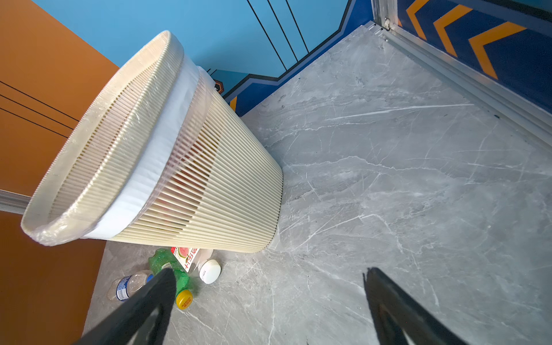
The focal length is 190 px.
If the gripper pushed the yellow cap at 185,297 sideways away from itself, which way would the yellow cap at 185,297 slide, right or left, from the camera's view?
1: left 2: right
1: left
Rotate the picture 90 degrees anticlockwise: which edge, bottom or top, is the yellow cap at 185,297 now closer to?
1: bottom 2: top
1: bottom
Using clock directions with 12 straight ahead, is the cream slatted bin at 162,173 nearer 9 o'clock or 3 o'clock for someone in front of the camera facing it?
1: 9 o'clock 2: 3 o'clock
2: 3 o'clock
